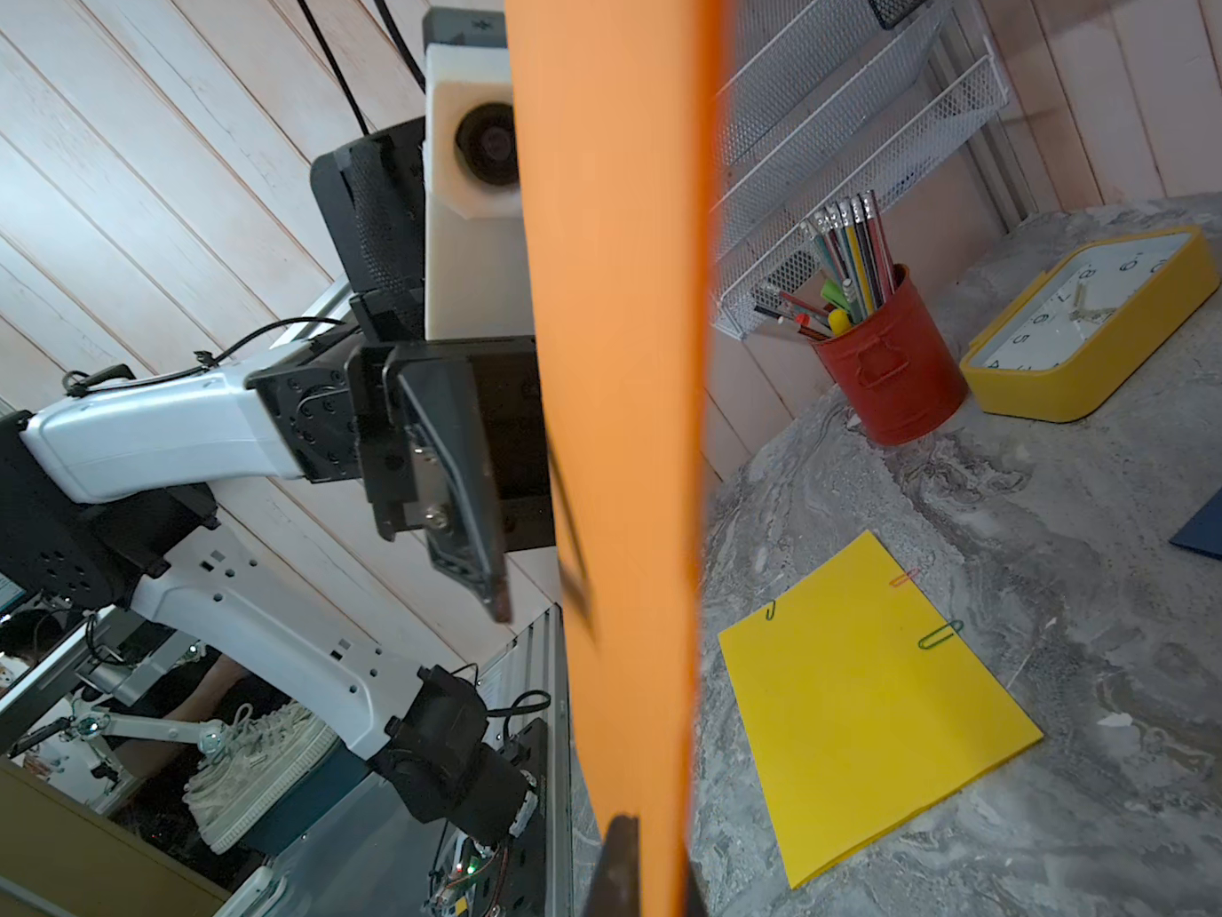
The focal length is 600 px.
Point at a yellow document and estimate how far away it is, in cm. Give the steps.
Location: (862, 709)
Edges: (754, 758), (957, 633)
Size in pixels = sqrt((957 - 754)^2 + (758 - 633)^2) = 238 px
Actual size ≈ 15.0 cm
Depth = focal length * actual size / size in pixels = 600 * 15.0 / 238 = 37.8 cm
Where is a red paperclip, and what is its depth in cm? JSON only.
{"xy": [904, 578], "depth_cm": 42.2}
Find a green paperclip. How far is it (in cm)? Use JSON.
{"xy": [939, 633], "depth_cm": 37.2}
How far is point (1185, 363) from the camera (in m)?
0.385
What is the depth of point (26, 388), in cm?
64.8
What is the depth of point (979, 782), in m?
0.297
